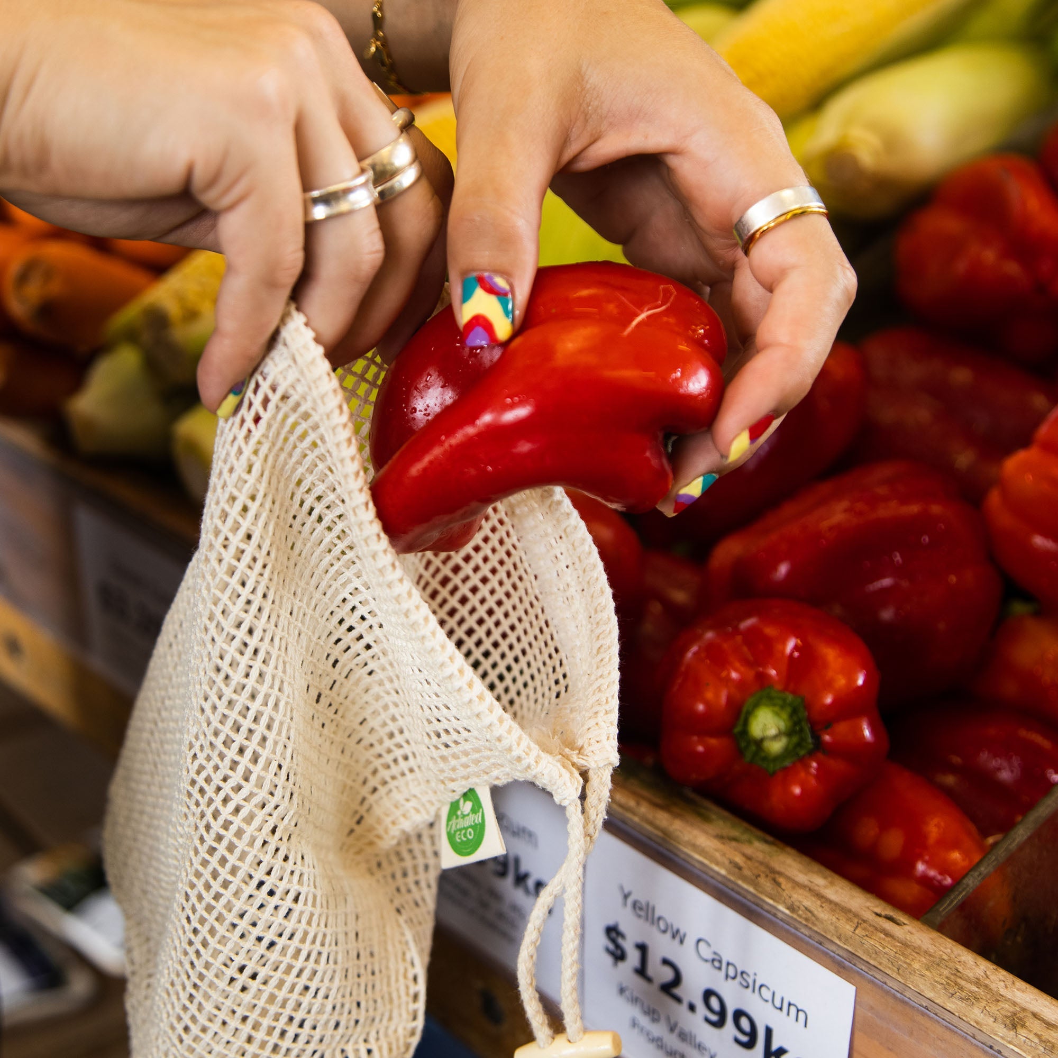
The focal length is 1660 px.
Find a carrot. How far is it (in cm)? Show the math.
Pixel: (147, 252)
Opposite edges: (106, 245), (183, 258)
Apparent size = sqrt((183 - 106)^2 + (258 - 245)^2) = 78 px
Real size: about 3.7 cm
Depth = focal length * real size / apparent size = 1660 * 3.7 / 78 = 78.7 cm
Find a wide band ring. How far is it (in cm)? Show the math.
Pixel: (775, 212)
Opposite edges: (734, 234), (818, 191)
Apparent size = sqrt((818 - 734)^2 + (234 - 191)^2) = 94 px
Real size: about 2.1 cm
Depth = focal length * real size / apparent size = 1660 * 2.1 / 94 = 37.1 cm
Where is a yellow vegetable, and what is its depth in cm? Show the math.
Pixel: (919, 122)
Opposite edges: (809, 178), (1044, 59)
Apparent size = sqrt((1044 - 809)^2 + (178 - 59)^2) = 263 px
Real size: about 10.4 cm
Depth = focal length * real size / apparent size = 1660 * 10.4 / 263 = 65.6 cm
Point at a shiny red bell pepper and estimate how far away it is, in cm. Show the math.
Pixel: (546, 402)
Opposite edges: (371, 484), (720, 326)
Apparent size = sqrt((720 - 371)^2 + (484 - 326)^2) = 383 px
Real size: about 8.3 cm
Depth = focal length * real size / apparent size = 1660 * 8.3 / 383 = 36.0 cm
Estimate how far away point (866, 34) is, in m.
0.67
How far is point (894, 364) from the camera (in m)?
0.61
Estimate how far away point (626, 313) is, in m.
0.36
